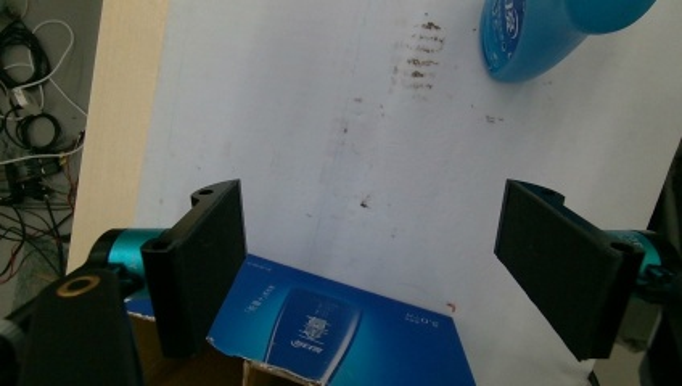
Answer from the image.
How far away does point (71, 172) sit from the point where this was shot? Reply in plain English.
The distance between the lens and point (71, 172) is 122.5 cm.
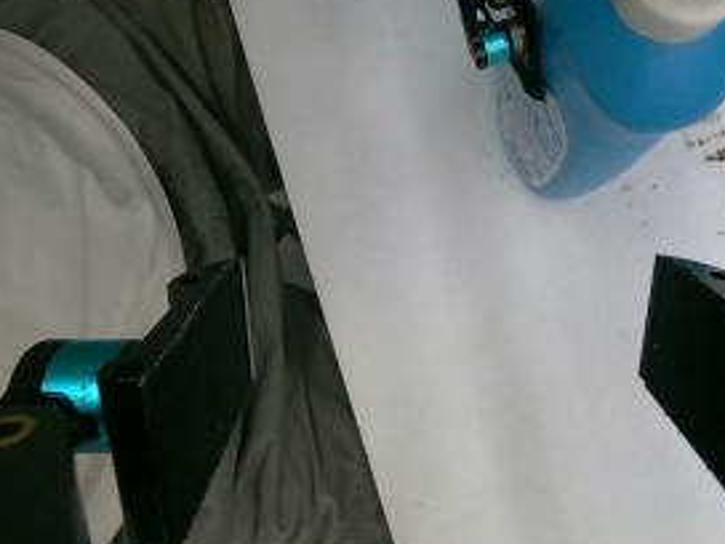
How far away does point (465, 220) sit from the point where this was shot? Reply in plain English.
The distance between the lens and point (465, 220) is 32.9 cm.
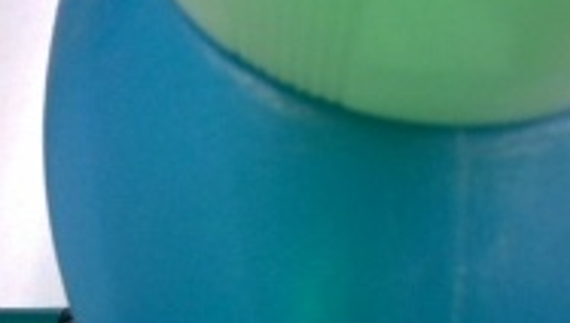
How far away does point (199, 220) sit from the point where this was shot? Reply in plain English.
The distance between the lens and point (199, 220) is 5.5 cm.
